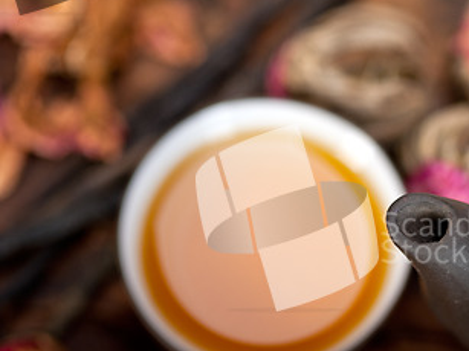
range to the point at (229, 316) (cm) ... 23
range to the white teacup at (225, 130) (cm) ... 24
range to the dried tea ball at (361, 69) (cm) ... 26
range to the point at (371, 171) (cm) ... 24
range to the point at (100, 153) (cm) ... 27
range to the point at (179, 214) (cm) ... 24
